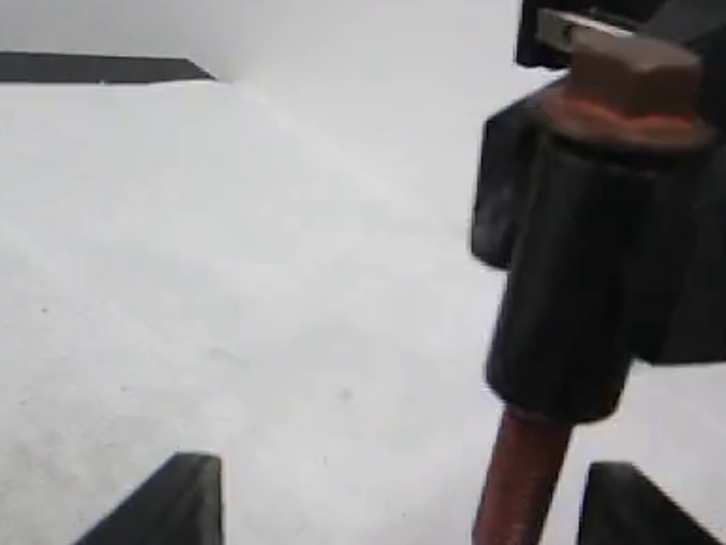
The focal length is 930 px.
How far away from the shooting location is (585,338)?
0.105 meters

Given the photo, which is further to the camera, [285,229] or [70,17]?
[70,17]

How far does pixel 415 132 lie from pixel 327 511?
440 mm

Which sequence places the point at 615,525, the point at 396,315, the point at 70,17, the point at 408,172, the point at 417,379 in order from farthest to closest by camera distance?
1. the point at 70,17
2. the point at 408,172
3. the point at 396,315
4. the point at 417,379
5. the point at 615,525

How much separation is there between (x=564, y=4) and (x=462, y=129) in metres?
0.583

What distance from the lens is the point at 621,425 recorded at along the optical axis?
636 millimetres

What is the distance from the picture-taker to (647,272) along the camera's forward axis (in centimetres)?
10.2

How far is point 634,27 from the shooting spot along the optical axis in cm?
18.5

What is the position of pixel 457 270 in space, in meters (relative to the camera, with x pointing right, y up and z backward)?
(0.076, 0.002, -0.749)

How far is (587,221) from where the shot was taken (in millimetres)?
101

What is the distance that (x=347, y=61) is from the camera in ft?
2.672

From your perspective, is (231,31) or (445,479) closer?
(445,479)

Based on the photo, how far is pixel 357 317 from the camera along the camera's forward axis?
0.604m

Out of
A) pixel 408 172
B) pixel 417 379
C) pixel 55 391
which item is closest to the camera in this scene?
pixel 55 391

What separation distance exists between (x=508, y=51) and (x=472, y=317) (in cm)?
21.8

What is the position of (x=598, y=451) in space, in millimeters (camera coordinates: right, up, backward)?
(150, -114, -586)

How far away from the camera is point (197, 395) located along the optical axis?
461mm

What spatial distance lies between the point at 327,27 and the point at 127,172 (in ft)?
0.850

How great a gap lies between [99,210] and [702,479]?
428mm

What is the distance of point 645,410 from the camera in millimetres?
674

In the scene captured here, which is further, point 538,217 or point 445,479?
point 445,479

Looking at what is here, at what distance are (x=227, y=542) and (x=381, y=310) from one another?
0.876 feet

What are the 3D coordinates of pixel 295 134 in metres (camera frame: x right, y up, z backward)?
(-0.062, 0.126, -0.856)
